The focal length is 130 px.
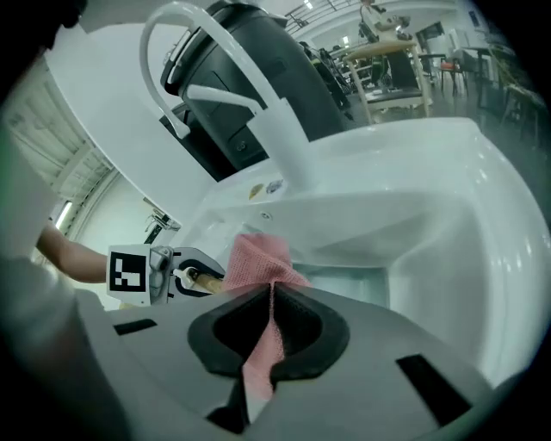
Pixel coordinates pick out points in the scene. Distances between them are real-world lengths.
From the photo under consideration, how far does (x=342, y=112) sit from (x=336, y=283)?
60.5 cm

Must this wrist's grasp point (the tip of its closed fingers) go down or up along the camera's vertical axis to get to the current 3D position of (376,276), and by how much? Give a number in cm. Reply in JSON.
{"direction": "down", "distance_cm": 4.5}

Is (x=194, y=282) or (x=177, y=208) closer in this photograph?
(x=194, y=282)

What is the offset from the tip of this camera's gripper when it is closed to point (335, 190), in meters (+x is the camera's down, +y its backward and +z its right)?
(-0.087, -0.047, 0.083)

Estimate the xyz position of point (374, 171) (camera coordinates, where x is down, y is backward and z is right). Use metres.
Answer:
(-0.056, -0.130, 0.121)

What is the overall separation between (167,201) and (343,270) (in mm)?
626

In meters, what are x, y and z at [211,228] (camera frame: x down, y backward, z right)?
(0.038, -0.436, -0.226)

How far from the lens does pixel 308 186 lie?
0.584 ft

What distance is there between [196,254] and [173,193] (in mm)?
401

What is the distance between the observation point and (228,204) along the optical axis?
1.105 feet

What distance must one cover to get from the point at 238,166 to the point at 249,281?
66.1cm

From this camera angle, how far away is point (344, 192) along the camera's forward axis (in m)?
0.14

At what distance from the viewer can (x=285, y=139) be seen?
0.14 m

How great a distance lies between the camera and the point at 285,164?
0.16 meters

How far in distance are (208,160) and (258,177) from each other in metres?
0.60

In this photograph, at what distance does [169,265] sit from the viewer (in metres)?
0.17

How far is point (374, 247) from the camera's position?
17.3cm

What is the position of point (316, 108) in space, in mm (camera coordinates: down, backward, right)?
(-383, -362, 145)

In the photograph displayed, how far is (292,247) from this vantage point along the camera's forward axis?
0.31 meters

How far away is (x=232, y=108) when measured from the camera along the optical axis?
0.41 m

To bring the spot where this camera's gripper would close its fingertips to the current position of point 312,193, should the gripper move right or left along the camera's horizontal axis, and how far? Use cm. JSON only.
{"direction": "right", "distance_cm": 5.9}

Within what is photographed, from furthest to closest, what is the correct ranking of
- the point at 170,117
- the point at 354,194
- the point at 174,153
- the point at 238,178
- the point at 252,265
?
the point at 174,153 > the point at 238,178 > the point at 170,117 > the point at 354,194 > the point at 252,265

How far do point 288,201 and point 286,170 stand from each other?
2.08 inches

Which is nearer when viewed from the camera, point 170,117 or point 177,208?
point 170,117

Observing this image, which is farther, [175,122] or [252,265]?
[175,122]

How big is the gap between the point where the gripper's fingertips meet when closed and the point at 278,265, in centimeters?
1.6

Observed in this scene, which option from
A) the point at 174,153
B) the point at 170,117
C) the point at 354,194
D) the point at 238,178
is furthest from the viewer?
the point at 174,153
